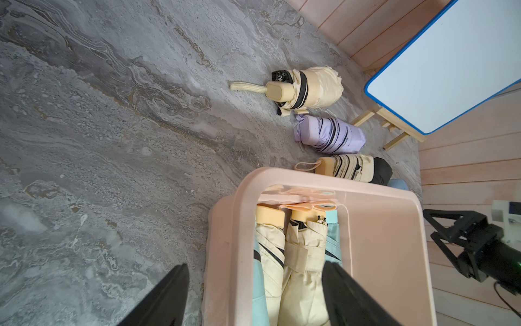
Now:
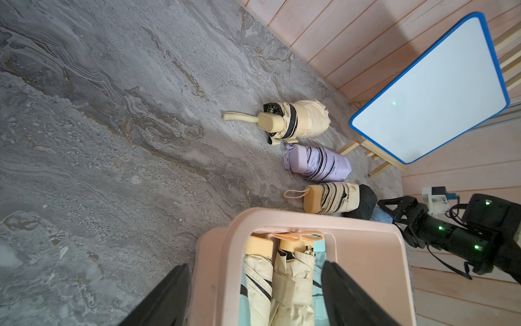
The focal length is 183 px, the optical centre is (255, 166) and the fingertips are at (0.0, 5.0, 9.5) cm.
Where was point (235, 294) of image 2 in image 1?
[249, 249]
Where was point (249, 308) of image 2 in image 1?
[263, 273]
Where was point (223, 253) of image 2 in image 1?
[235, 210]
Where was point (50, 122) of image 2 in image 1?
[58, 93]
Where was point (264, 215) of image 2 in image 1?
[274, 174]
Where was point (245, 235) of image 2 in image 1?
[256, 194]
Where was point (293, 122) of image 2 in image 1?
[304, 90]
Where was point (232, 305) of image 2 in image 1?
[246, 257]
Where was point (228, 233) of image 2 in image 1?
[239, 191]
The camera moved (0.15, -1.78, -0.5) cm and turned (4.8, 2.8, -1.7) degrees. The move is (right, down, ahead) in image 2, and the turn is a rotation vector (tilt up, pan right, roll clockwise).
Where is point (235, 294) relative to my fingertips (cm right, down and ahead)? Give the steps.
In image 1: (249, 249)
Lens distortion: small
With the camera's turn undone = (249, 249) rotated by (-4.8, -2.8, 1.7) degrees = (237, 268)
Parallax in y = 268 - 294 = -26 px
Pixels from centre = 268 - 166 = 102 px
Depth = (focal length · move down - pixels from centre · move ahead) / parallax = (183 · (-1.78) - 102 · (-0.5)) / (-26) = (-325.74 - (-51)) / (-26) = -274.74 / (-26) = 10.6 cm
Right of the camera ≈ -1.2 cm
Down from the camera ≈ 6.9 cm
From the fingertips = (right, down, depth) - fingertips = (-1.2, 6.9, 10.6) - (0.0, 5.0, 9.5) = (-1.2, 1.9, 1.1) cm
Would closing now pinch that exact spot? no
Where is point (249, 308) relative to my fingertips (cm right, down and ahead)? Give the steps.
In image 1: (263, 273)
Lens distortion: small
With the camera's turn undone = (263, 273) rotated by (-4.8, -2.8, 1.7) degrees = (251, 295)
Parallax in y = 295 - 308 = -13 px
Pixels from centre = 295 - 166 = 129 px
Depth = (focal length · move down - pixels from centre · move ahead) / parallax = (183 · (-1.78) - 129 · (-0.5)) / (-13) = (-325.74 - (-64.5)) / (-13) = -261.24 / (-13) = 20.1 cm
Right of the camera ≈ -0.7 cm
Down from the camera ≈ 14.6 cm
From the fingertips = (right, down, depth) - fingertips = (-0.7, 14.6, 20.1) - (0.0, 5.0, 9.5) = (-0.7, 9.6, 10.6) cm
Would closing now pinch that exact spot? no
